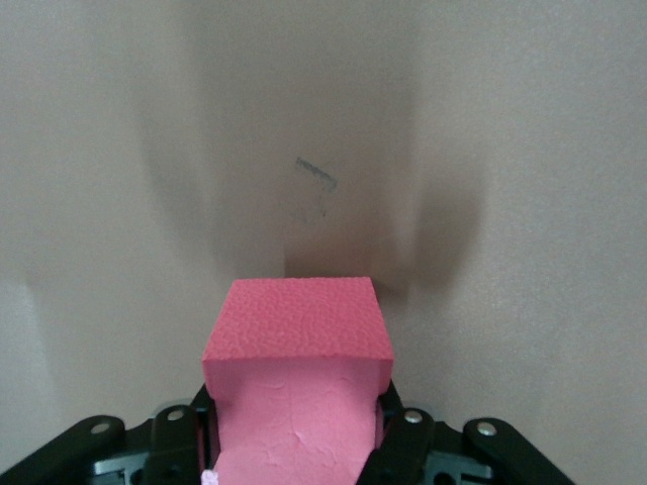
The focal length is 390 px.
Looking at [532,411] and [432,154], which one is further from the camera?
[532,411]

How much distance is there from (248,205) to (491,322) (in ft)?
0.387

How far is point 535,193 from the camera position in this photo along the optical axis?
14.7 cm

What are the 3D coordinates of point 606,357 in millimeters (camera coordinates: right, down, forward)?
(114, 45, 158)

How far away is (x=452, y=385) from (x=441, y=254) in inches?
2.51

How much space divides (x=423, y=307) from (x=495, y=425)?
0.069 meters

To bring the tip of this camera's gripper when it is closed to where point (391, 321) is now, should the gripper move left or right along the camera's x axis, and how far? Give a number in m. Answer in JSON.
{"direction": "right", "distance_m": 0.040}

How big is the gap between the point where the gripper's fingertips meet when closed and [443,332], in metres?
0.067

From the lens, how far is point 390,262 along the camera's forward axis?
0.169 metres

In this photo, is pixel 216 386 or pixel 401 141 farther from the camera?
pixel 401 141

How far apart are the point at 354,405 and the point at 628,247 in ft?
0.383

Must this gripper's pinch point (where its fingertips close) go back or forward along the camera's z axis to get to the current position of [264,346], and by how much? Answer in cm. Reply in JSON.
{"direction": "back", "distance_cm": 4.0}

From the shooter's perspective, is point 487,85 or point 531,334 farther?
point 531,334

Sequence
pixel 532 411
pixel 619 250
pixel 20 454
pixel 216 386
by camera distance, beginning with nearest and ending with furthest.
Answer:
pixel 216 386 < pixel 619 250 < pixel 532 411 < pixel 20 454

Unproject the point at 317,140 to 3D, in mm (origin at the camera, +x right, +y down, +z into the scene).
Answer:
(-4, -44, 161)

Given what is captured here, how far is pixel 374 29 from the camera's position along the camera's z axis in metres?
0.144

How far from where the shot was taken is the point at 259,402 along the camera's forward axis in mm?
124

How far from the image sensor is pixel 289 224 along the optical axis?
0.176 m

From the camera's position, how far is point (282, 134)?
164 millimetres

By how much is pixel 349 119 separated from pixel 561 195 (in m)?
0.085

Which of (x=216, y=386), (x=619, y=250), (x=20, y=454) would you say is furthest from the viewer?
(x=20, y=454)

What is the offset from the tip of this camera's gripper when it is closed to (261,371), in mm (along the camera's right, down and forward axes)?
(-10, -24, -44)

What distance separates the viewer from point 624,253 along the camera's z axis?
145 mm

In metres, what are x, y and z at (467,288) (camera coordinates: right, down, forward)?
(0.059, 0.018, 0.164)

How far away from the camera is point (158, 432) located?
106 mm

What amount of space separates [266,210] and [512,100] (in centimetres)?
10.7

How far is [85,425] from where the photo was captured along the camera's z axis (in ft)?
0.346
